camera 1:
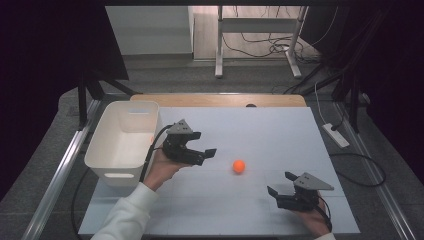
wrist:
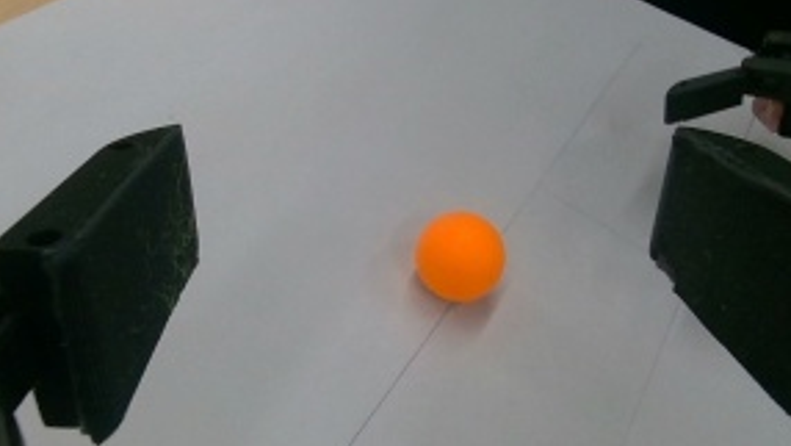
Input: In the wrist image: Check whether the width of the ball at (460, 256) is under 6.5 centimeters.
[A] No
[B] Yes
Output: B
